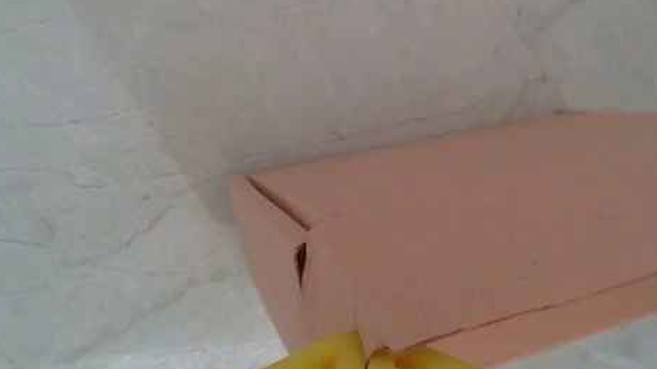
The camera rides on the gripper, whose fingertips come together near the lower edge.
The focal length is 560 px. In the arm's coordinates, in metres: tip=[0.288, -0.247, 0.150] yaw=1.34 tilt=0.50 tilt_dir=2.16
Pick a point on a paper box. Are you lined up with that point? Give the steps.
Paper box: pixel (441, 273)
Where the gripper would land: (262, 236)
Gap right in the image ≈ 0.013 m
Gap up in the image ≈ 0.014 m (measured parallel to the ground, though from here the point appears below the landing spot)
Image right, in the arm's axes = (cos(yaw), sin(yaw)) = (cos(1.34), sin(1.34)) = (0.229, 0.973)
Image up, in the arm's axes = (-sin(yaw), cos(yaw)) = (-0.973, 0.229)
Move = gap right * image right + gap up * image up = 0.013 * (0.229, 0.973) + 0.014 * (-0.973, 0.229) = (-0.011, 0.016) m
New position = tip + move = (0.288, -0.247) + (-0.011, 0.016) = (0.277, -0.231) m
Distance to move = sqrt((-0.011)^2 + 0.016^2) = 0.019 m
Lined up (within 0.02 m)? 0.019 < 0.02, so yes
